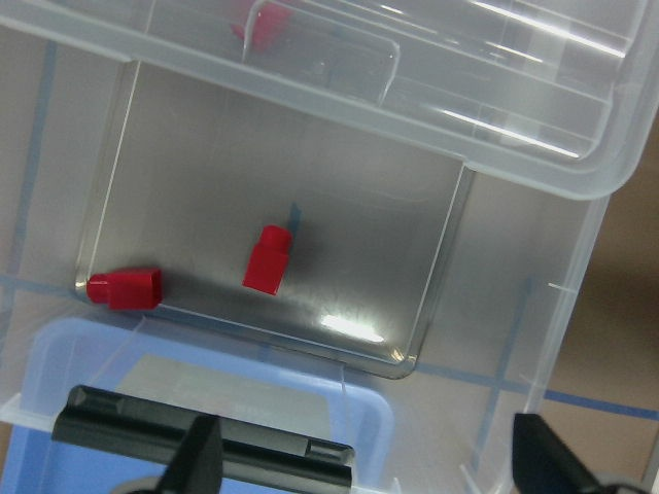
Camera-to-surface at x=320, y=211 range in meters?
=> about 0.440 metres
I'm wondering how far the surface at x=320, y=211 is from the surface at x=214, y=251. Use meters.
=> about 0.104 metres
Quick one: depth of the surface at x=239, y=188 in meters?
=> about 0.431 metres
